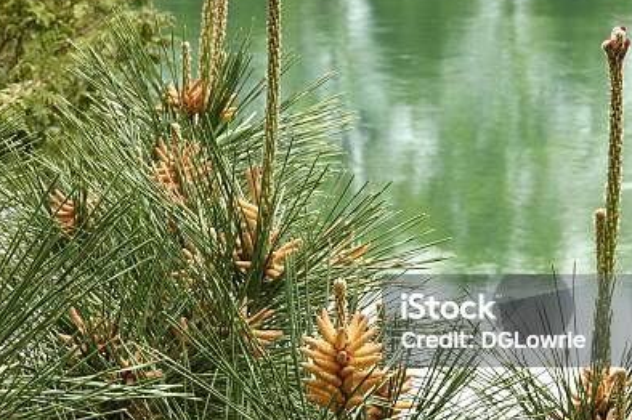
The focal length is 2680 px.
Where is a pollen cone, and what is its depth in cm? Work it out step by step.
Location: (342, 363)
Endpoints: (336, 409), (355, 313)
Size in the image = √((355 − 336)² + (409 − 313)²) = 98 px
Physical size ≈ 4.9 cm
Depth = focal length × physical size / size in the image = 2680 × 4.9 / 98 = 134.0 cm
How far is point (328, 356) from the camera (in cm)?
131.9
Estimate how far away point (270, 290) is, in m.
1.53
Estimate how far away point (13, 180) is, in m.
1.57
